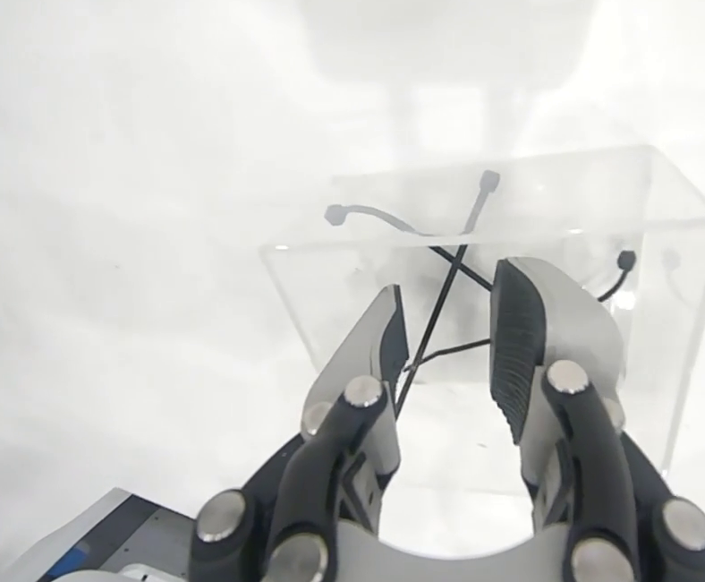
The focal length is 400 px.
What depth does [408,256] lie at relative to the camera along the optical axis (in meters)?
0.132

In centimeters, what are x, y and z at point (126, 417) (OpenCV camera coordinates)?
(-11.9, 7.0, 26.3)

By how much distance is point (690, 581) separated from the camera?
1.97 inches

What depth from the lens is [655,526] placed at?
5.6 cm

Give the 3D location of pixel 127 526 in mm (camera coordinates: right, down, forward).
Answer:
(-286, 318, 639)

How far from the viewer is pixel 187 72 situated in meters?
0.124

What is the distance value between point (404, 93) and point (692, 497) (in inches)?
8.04

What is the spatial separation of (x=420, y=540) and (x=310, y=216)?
0.727 ft

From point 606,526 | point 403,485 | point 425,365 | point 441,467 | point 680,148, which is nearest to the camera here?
point 606,526

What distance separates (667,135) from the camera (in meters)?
0.082

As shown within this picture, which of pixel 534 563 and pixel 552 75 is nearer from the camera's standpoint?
pixel 534 563

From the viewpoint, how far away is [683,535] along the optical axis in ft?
0.176

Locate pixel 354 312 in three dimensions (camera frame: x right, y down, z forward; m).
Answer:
(0.003, 0.008, 0.155)

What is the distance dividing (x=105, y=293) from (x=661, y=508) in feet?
0.688

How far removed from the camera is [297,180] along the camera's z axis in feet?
0.429

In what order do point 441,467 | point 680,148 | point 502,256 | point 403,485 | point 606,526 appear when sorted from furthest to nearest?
point 403,485 → point 441,467 → point 502,256 → point 680,148 → point 606,526

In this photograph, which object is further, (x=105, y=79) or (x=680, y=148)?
(x=105, y=79)

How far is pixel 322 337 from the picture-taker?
0.169 metres

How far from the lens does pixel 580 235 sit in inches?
4.11

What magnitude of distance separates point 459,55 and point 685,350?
0.117m

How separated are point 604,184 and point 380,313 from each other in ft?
0.230

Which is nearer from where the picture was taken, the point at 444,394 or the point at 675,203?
the point at 675,203

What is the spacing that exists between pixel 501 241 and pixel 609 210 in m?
0.032
